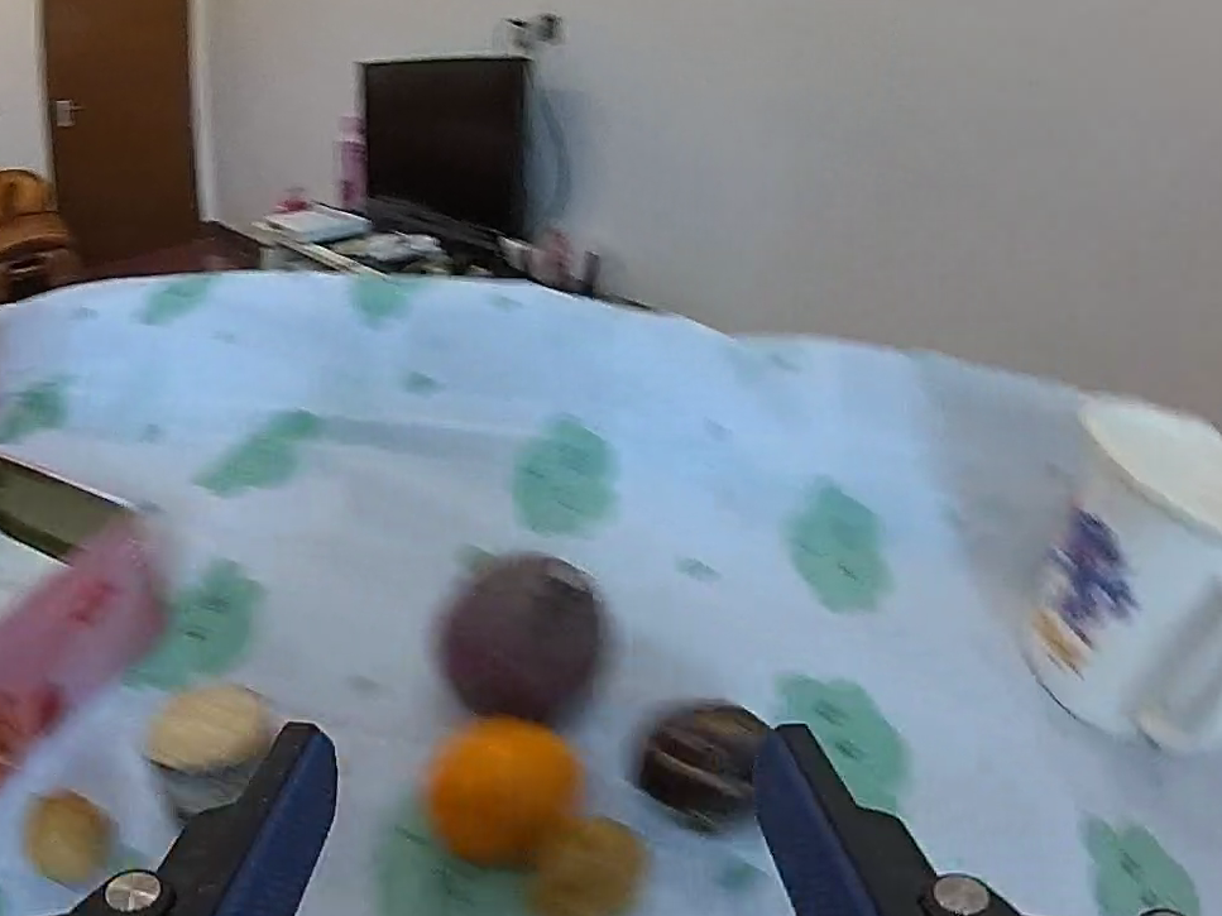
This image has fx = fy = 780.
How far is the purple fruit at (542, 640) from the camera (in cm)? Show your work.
True span ≈ 4.8 cm
Edges: (438, 626), (608, 650)
Span in the image = sqrt((608 - 438)^2 + (650 - 626)^2) = 172 px
Depth = focal length * true span / span in the image = 780 * 4.8 / 172 = 21.8 cm
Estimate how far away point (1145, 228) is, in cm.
78.4
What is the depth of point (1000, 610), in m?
0.28
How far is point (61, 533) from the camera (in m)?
0.27
